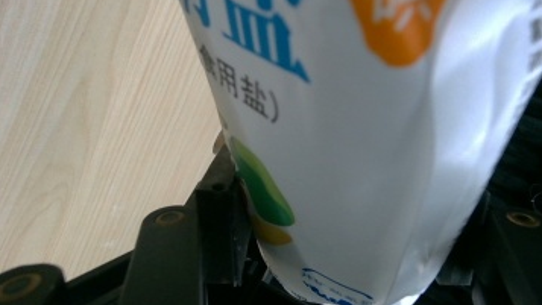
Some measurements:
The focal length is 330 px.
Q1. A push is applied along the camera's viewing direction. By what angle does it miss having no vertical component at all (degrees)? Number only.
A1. 10

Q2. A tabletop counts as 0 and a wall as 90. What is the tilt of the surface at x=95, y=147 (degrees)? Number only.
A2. 0

